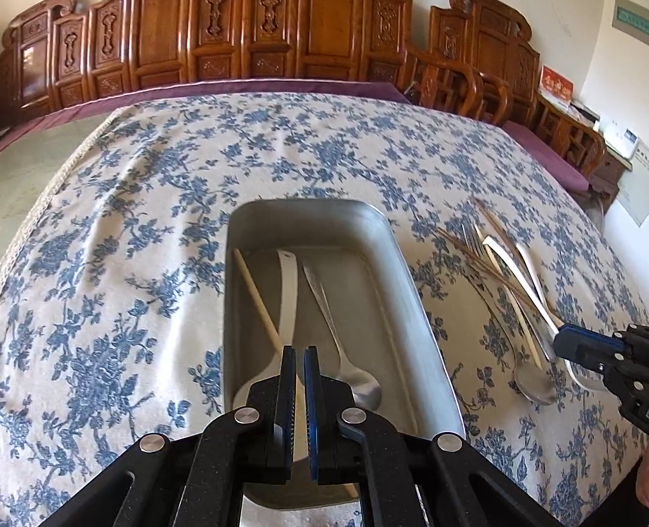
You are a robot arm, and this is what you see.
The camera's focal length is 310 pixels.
which of the spot at pixel (x=521, y=164) and the spot at pixel (x=226, y=129) does the camera see from farther away
Answer: spot at pixel (x=521, y=164)
What's the depth of the spot at pixel (x=196, y=119) in this frame? [centimetres] Number only.
Answer: 46.0
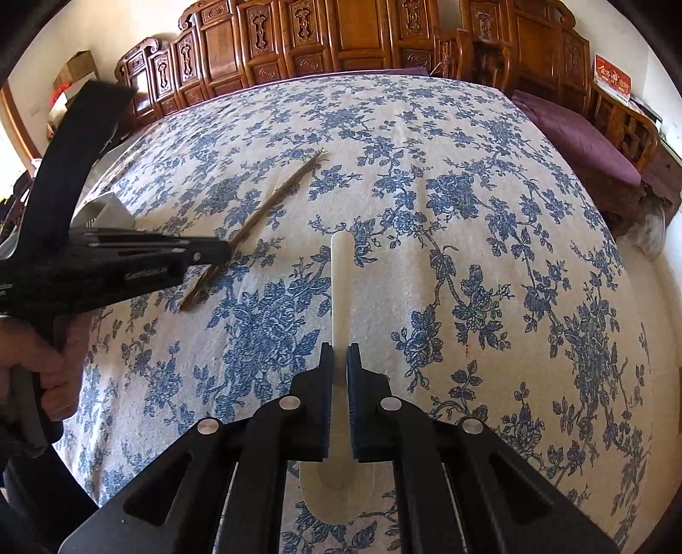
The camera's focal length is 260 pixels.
which of the spot at pixel (x=426, y=161) and the spot at pixel (x=347, y=107) does the camera see from farther away
Answer: spot at pixel (x=347, y=107)
What's the depth of the spot at pixel (x=173, y=425) in this frame? [centimetres] Number only.
Answer: 12.9
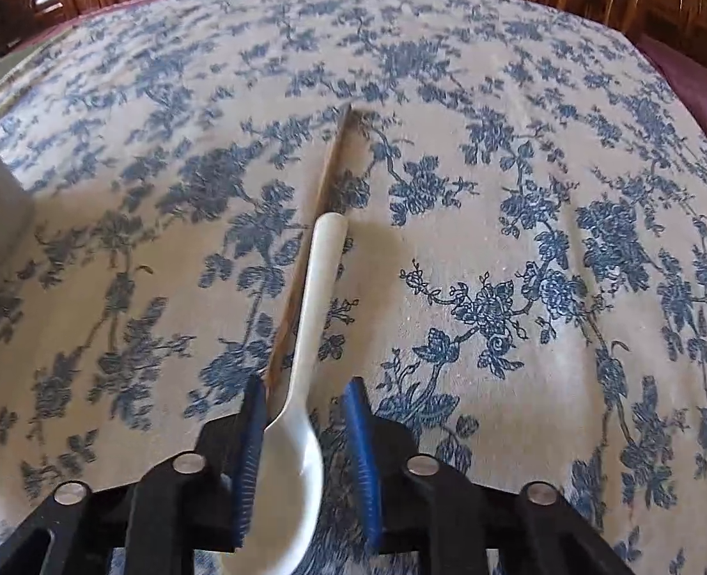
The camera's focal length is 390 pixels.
which of the spot at pixel (x=479, y=359) and the spot at pixel (x=218, y=0) does the camera see from farther away
Answer: spot at pixel (x=218, y=0)
What's the depth of the spot at pixel (x=253, y=217) in this frame? [centimetres] Number only.
Answer: 19.0
